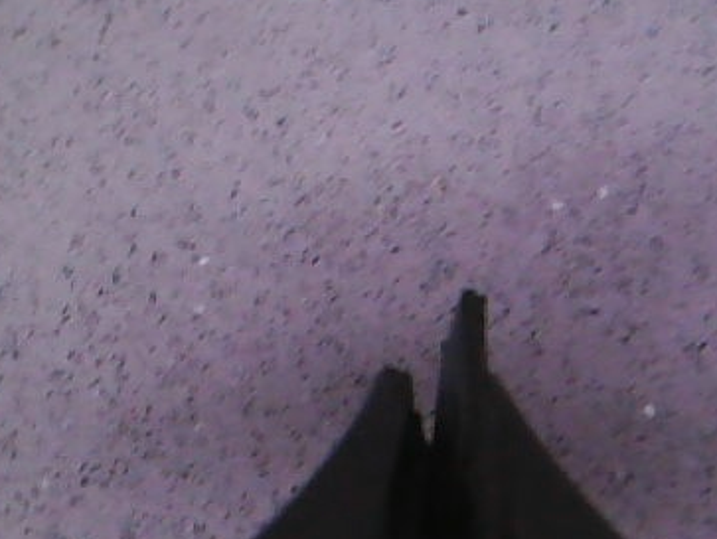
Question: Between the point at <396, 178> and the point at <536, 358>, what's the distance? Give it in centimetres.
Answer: Straight line: 7.3 centimetres.

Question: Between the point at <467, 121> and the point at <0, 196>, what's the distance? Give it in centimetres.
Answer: Straight line: 15.3 centimetres.

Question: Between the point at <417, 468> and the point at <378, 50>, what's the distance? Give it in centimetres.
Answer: Straight line: 22.9 centimetres.

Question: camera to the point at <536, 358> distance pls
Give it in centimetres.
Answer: I'd estimate 29.1 centimetres.

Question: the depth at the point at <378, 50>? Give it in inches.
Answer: Its depth is about 12.7 inches.

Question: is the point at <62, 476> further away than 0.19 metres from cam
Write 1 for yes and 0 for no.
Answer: 1

